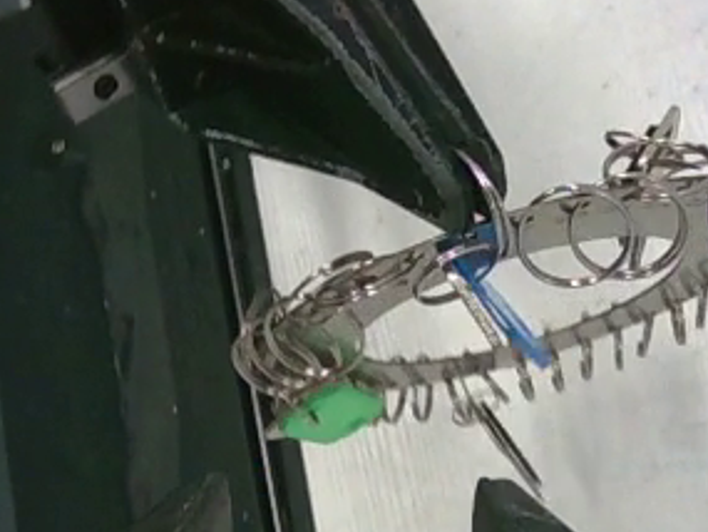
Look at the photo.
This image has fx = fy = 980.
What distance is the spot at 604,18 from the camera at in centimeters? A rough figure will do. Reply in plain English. 46 cm or so.
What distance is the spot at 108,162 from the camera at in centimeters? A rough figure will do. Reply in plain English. 52 cm or so.
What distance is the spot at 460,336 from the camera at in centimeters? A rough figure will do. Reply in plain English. 45 cm or so.
